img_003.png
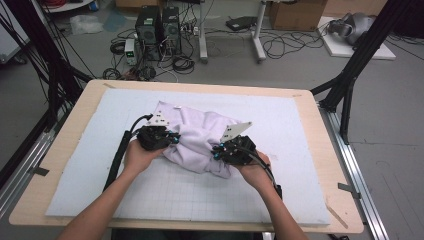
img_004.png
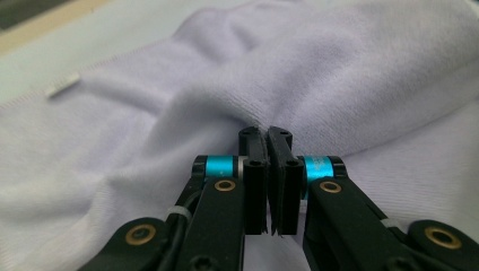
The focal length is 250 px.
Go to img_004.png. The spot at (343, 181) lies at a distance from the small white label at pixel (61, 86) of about 0.240 m.
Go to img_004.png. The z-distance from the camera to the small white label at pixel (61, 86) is 0.214 m.
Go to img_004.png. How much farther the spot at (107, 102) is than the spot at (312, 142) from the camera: 0.080 m.
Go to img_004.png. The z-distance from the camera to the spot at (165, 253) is 0.052 m.
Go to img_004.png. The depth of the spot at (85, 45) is 0.247 m.
